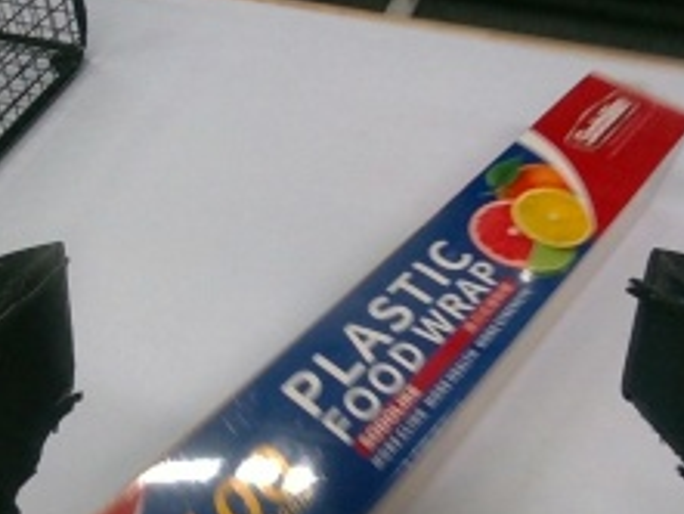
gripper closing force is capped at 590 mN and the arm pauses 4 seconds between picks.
1. From where this photo was taken, how far away is the spot at pixel 177,196?
12.8 in
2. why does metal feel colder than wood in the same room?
metal conducts heat away from your hand faster than wood does.
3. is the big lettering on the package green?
no, the big lettering on it is white.
4. How far away does the spot at pixel 564,57 sit from the point where this was shot?
17.3 in
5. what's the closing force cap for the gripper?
it's capped at 590 mN.
6. Based on this photo, what's the distance between the spot at pixel 57,190 and the box at 416,357?
8.2 in
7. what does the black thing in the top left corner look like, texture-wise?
it has a mesh pattern, like a grid of crisscrossing wires.
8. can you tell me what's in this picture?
a blue and red box of plastic food wrap lies diagonally on a white surface, with dark gripper fingers at the sides and a black mesh object in the top left corner.
